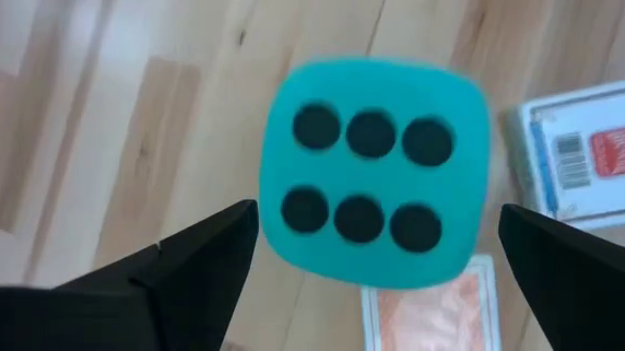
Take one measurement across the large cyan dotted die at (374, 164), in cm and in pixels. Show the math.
Real span ~ 7.0 cm
Edge pixels: (360, 283), (387, 62)
Apparent span = sqrt((387 - 360)**2 + (283 - 62)**2) = 223 px
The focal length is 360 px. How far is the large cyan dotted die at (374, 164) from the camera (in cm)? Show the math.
Depth = focal length * real span / apparent span = 360 * 7.0 / 223 = 11.3 cm
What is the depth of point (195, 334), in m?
0.07
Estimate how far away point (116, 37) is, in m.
0.22
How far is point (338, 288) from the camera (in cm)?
20.0
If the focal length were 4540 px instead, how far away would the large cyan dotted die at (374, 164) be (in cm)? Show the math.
Depth = focal length * real span / apparent span = 4540 * 7.0 / 223 = 142.5 cm
